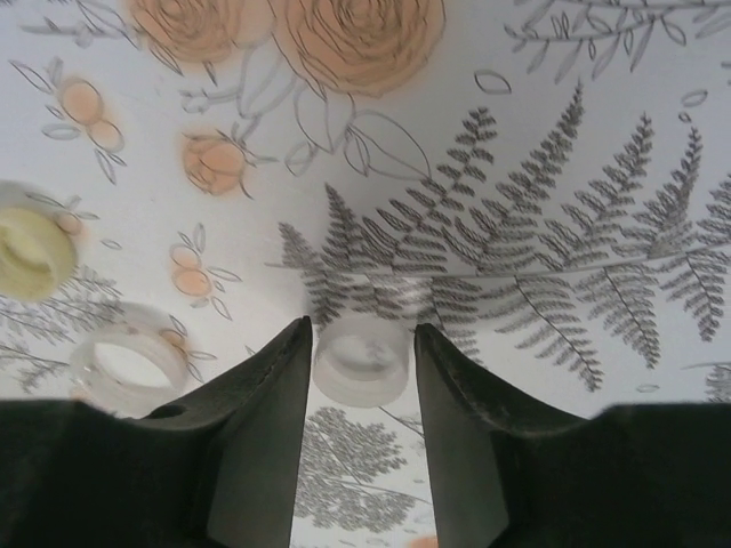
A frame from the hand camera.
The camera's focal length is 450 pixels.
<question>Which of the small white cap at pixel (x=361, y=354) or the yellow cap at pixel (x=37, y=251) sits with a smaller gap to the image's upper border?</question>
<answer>the yellow cap</answer>
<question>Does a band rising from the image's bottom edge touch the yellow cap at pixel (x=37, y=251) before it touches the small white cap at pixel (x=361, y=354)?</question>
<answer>no</answer>
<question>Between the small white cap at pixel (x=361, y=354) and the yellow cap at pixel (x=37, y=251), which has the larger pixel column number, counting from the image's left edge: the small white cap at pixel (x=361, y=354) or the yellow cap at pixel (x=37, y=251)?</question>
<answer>the small white cap</answer>
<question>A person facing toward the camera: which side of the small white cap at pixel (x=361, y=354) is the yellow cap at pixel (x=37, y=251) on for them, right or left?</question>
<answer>right</answer>
